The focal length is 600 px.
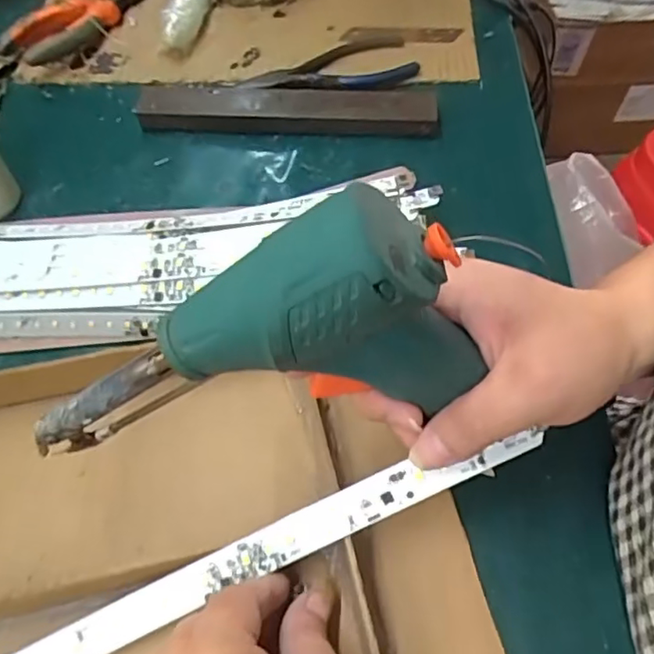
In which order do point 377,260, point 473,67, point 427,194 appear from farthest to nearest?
point 473,67, point 427,194, point 377,260

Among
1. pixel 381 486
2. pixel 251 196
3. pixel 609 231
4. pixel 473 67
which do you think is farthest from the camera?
pixel 609 231

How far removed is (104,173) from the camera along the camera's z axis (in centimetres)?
42.4

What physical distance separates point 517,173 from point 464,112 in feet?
0.194

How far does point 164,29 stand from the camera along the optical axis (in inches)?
18.43

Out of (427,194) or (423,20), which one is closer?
(427,194)

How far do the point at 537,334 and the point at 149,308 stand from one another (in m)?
0.209

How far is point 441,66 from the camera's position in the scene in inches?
17.72

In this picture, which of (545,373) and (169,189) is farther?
(169,189)

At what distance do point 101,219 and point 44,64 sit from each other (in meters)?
0.183

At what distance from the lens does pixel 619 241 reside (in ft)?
2.016

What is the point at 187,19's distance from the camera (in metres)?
0.466

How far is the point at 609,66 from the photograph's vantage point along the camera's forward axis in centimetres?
120.5

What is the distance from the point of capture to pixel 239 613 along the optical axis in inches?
8.26

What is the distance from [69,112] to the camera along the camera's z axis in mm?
457

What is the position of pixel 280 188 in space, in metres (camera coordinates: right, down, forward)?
(-0.031, -0.093, 0.403)

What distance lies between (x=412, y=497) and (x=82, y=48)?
0.438m

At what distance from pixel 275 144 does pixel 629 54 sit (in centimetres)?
106.8

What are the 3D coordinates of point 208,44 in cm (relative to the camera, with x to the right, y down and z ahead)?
(-9.5, -22.6, 47.7)

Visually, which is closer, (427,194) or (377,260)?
(377,260)

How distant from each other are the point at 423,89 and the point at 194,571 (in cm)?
35.5

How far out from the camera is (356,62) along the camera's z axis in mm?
458

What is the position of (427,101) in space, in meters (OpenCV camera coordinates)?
(0.071, -0.159, 0.423)
